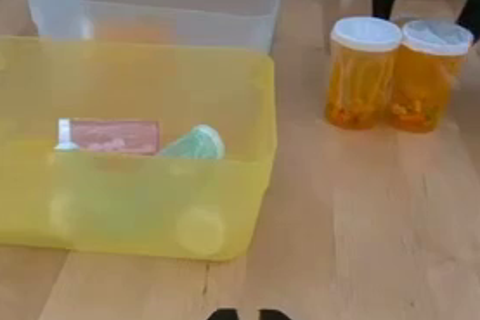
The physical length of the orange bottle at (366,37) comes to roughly 0.08 meters.
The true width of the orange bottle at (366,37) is 0.04 meters.
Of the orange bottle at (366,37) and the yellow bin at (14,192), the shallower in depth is the yellow bin.
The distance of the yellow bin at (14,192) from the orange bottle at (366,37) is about 0.25 meters.
